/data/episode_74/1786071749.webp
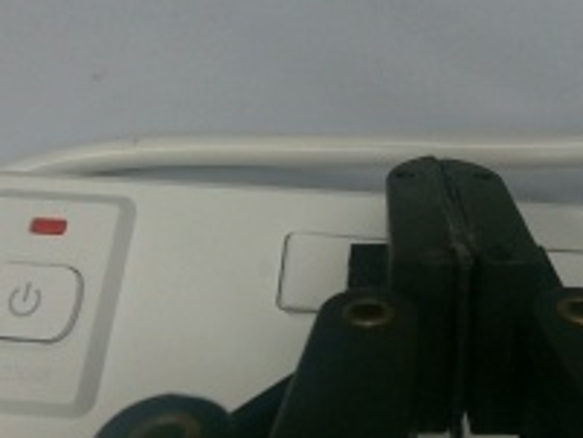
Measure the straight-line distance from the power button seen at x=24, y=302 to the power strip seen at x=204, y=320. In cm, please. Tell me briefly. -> The distance is about 3.2 cm.
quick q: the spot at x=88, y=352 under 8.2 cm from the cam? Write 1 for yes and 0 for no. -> 0
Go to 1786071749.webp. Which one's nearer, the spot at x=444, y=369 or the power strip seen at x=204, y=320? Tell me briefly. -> The spot at x=444, y=369 is in front.
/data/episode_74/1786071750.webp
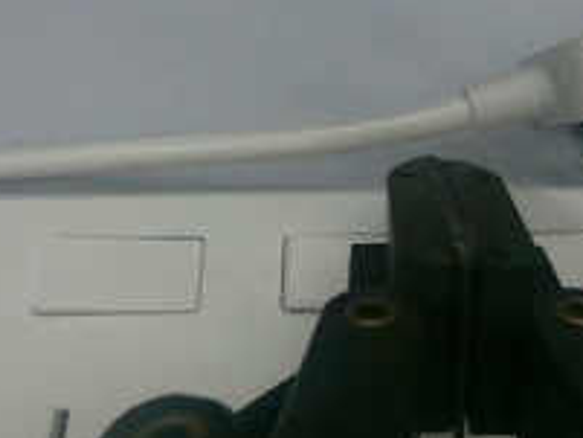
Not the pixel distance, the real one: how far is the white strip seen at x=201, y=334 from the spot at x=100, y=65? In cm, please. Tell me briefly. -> Straight line: 8.7 cm.
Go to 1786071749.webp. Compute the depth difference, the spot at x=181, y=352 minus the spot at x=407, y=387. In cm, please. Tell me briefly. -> Looks like 5.4 cm.
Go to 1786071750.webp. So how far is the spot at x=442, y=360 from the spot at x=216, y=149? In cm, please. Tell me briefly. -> 7.4 cm or so.
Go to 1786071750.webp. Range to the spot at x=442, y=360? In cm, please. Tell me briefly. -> Its depth is about 7.8 cm.
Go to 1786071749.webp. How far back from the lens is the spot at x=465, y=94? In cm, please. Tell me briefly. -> About 14.9 cm.
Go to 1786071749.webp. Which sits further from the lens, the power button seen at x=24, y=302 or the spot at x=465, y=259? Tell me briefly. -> The power button seen at x=24, y=302.
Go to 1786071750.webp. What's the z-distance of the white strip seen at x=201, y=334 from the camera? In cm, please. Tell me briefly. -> About 11.4 cm from the camera.
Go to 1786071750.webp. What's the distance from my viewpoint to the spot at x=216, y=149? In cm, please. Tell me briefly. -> Estimated at 13.4 cm.
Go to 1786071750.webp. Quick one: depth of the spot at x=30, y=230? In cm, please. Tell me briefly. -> The spot at x=30, y=230 sits about 12.6 cm away.
